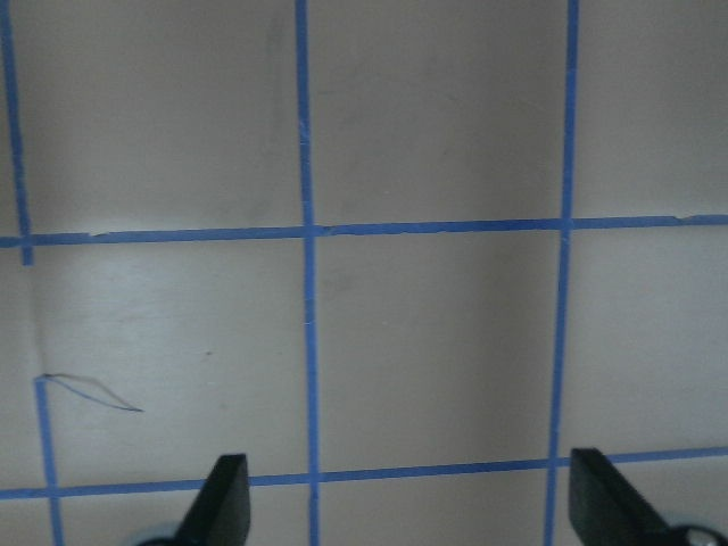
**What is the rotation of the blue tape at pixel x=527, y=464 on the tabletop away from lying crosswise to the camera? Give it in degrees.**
1

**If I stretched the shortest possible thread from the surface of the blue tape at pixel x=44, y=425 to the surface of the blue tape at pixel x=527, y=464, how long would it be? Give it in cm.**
24.9

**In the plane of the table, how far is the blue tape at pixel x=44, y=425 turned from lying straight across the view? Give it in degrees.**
90

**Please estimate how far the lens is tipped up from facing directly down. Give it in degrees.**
10

